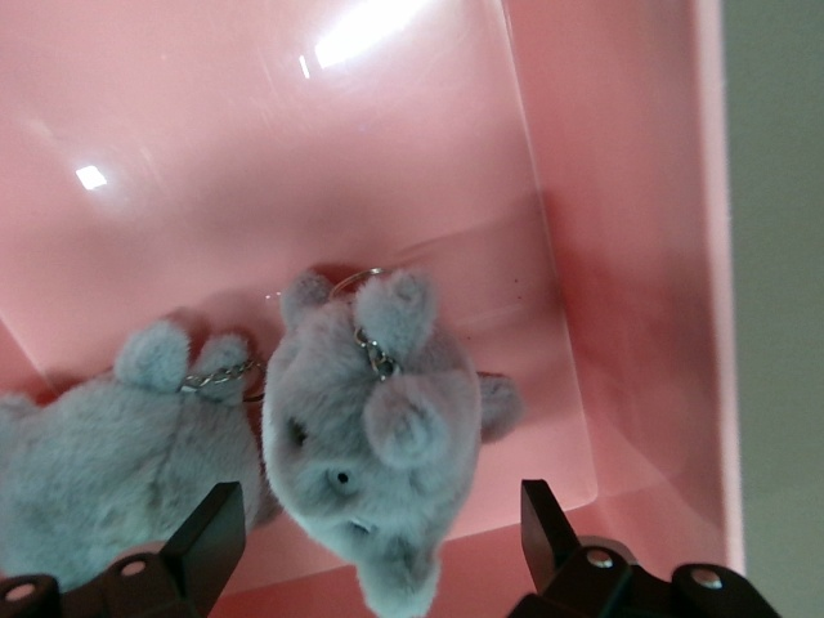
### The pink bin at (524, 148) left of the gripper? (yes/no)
no

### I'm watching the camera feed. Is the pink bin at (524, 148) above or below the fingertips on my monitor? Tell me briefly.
In the image, the pink bin at (524, 148) is above the fingertips.

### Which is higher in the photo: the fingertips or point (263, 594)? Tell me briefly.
In the photo, the fingertips appear higher than point (263, 594).

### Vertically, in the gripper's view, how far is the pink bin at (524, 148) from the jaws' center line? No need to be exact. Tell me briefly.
Just 12 centimetres up.

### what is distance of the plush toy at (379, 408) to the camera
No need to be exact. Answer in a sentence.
It's about 12 centimetres away.

